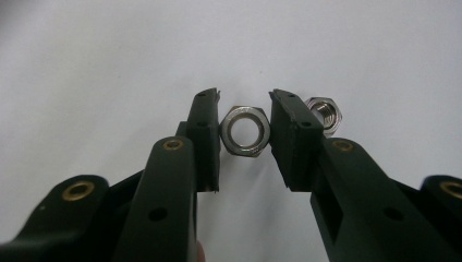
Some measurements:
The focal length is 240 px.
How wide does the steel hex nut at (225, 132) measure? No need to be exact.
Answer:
19 mm
